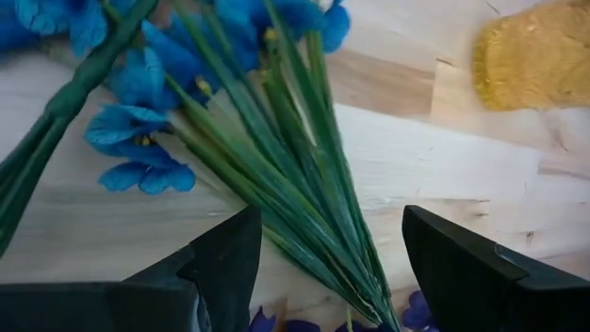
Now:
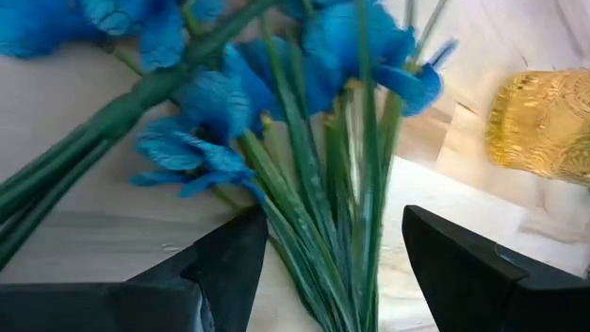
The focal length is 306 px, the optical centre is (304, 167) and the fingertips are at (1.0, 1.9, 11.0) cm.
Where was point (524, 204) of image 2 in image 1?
[538, 145]
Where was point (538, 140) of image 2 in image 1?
[526, 77]
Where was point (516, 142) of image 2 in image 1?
[505, 85]
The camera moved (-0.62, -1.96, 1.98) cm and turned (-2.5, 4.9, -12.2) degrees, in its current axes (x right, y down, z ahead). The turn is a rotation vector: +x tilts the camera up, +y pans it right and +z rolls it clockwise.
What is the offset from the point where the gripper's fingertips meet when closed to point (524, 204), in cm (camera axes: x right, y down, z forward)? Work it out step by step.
Same point in image 1: (538, 145)
Lens distortion: small
Without the rotation = (538, 145) rotated by (2.5, -4.9, 12.2) degrees = (500, 178)
Shift in y = 178 - 204 = -26 px
Pixels from centre = 178 - 167 = 11 px
Depth = (focal length * move down - pixels from centre * move ahead) / shift = (306 * (-1.96) - 11 * 1.98) / (-26) = (-599.76 - 21.78) / (-26) = -621.54 / (-26) = 23.9 cm
Right of the camera ~ 17.4 cm
Down from the camera ~ 2.9 cm
From the fingertips = (right, down, depth) - fingertips = (17.4, 2.9, 23.9) - (1.0, 1.9, 11.0) = (16.4, 1.0, 12.9) cm
Would closing now pinch that exact spot? no
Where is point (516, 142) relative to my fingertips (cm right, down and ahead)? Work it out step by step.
Same point in image 1: (505, 85)
Lens distortion: small
Without the rotation = (505, 85) rotated by (2.5, -4.9, 12.2) degrees = (485, 115)
Shift in x = 485 - 516 = -31 px
Pixels from centre = 485 - 304 = 181 px
Depth = (focal length * move right - pixels from centre * move ahead) / shift = (306 * (-0.62) - 181 * 1.98) / (-31) = (-189.72 - 358.38) / (-31) = -548.1 / (-31) = 17.7 cm
Right of the camera = (x - centre x) * depth / focal length = (516 - 304) * 17.7 / 306 = 12.3 cm
Down from the camera = (y - centre y) * depth / focal length = (142 - 167) * 17.7 / 306 = -1.4 cm
From the fingertips = (right, down, depth) - fingertips = (12.3, -1.4, 17.7) - (1.0, 1.9, 11.0) = (11.3, -3.3, 6.7) cm
Would closing now pinch that exact spot? no
